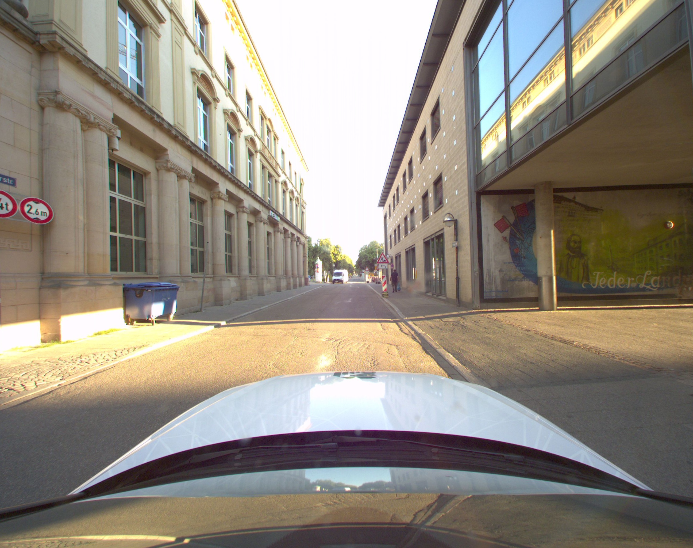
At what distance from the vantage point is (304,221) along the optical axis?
3762 centimetres

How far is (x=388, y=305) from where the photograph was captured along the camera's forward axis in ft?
42.3

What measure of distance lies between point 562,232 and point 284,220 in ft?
71.8

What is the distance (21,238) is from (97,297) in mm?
1923

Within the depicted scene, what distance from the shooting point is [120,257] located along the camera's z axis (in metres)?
8.67

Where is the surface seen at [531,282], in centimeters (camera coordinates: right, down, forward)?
(643, 34, 927)

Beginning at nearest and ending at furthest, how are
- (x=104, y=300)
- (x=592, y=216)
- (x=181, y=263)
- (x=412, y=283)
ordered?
(x=104, y=300)
(x=592, y=216)
(x=181, y=263)
(x=412, y=283)

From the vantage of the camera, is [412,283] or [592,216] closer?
[592,216]

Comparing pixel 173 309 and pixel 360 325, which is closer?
pixel 360 325

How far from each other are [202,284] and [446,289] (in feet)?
35.5

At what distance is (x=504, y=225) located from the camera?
365 inches

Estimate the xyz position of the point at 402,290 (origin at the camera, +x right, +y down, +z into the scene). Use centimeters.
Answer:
(411, 148, 2096)

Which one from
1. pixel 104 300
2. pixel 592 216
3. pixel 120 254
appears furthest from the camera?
pixel 592 216

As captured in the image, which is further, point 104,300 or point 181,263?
point 181,263

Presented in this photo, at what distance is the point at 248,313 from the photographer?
11398 millimetres

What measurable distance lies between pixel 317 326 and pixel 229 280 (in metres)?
8.71

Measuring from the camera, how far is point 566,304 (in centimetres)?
920

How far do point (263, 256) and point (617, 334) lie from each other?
19.2 meters

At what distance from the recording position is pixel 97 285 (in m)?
7.04

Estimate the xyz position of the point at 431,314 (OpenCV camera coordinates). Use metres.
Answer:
(2.82, 1.48, 9.17)

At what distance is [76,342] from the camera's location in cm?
622

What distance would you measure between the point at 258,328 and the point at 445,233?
351 inches

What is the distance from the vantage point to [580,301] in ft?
30.3
